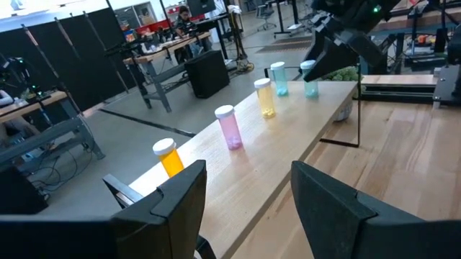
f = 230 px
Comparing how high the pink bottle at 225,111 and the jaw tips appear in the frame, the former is higher.
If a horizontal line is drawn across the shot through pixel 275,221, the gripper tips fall above it.
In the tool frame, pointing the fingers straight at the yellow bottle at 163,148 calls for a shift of 9.0 cm to the left and 5.5 cm down.
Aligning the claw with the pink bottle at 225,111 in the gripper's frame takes 2.0 cm to the left and 2.7 cm down.
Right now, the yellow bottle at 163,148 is 18.3 cm from the gripper tips.
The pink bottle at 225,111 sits 20.9 cm from the gripper's fingertips.
